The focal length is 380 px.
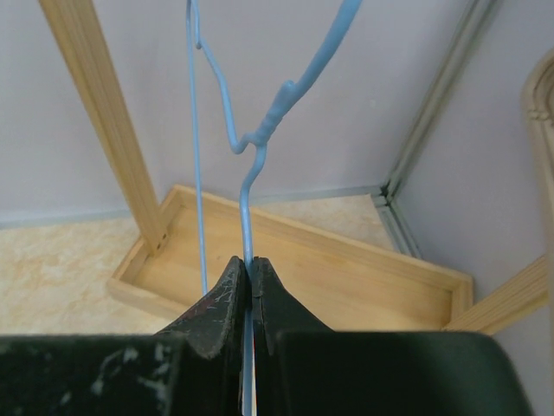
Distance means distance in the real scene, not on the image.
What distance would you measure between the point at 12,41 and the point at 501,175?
711mm

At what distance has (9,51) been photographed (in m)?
0.486

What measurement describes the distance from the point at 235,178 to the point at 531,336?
1.819 ft

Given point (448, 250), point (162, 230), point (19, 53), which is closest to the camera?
point (19, 53)

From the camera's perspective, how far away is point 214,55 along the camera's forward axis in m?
0.555

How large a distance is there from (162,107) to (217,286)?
0.561 meters

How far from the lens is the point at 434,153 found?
28.12 inches

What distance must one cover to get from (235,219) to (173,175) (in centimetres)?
14.8

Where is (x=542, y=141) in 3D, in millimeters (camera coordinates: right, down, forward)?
(269, -67, 387)

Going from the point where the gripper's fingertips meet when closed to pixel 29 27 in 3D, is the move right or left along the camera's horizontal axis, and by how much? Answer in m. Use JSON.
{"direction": "left", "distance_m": 0.312}

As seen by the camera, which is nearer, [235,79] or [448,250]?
[235,79]

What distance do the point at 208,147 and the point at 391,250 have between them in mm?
405

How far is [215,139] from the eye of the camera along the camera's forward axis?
26.67 inches

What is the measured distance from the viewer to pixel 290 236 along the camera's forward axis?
28.12 inches

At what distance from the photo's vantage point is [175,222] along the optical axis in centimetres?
72.2

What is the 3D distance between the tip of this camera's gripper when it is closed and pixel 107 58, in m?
0.339

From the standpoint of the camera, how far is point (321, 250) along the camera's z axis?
2.329ft

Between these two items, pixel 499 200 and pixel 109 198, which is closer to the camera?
pixel 499 200

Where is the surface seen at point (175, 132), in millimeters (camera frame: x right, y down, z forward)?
(-178, -132, 648)

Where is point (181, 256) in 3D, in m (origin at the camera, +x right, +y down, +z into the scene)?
(-0.175, 0.088, 0.677)

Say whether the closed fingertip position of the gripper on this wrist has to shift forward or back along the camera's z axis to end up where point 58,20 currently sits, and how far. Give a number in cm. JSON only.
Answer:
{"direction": "forward", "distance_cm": 16.5}

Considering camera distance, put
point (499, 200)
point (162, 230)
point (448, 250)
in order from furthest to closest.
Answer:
point (448, 250) > point (162, 230) > point (499, 200)

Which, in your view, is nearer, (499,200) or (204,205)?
(499,200)

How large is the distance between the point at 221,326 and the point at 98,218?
28.49 inches

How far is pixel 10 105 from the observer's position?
0.542m

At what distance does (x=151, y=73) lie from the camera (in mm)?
559

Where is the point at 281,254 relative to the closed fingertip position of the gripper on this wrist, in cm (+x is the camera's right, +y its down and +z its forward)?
(1.8, 6.5, 55.4)
